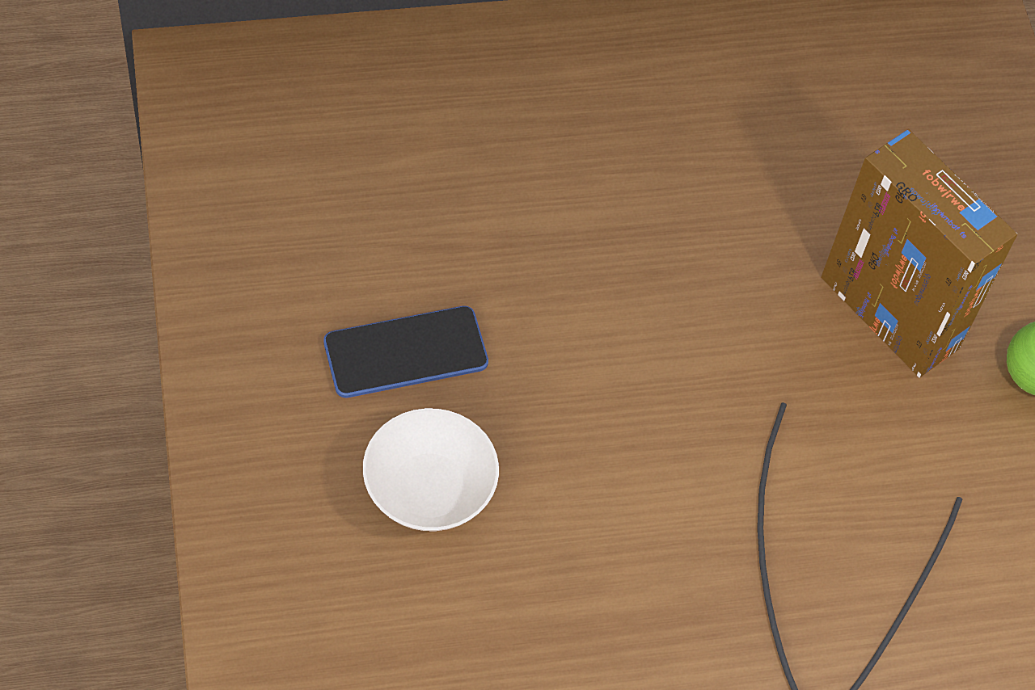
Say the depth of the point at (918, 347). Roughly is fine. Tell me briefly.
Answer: About 2.1 m.
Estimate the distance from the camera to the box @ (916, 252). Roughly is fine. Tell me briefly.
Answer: It's about 2.0 m away.
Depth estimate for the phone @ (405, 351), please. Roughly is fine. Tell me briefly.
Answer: It's 2.1 m away.
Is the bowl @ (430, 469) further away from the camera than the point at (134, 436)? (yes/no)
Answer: No
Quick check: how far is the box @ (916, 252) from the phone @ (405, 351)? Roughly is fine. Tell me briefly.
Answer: approx 0.5 m
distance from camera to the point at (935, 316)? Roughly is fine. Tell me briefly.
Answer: The camera is 2.1 m from the point at (935, 316).
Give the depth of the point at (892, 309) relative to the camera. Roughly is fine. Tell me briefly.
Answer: About 2.1 m from the camera.
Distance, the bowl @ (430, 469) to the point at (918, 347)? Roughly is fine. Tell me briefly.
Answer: Best guess: 0.5 m.
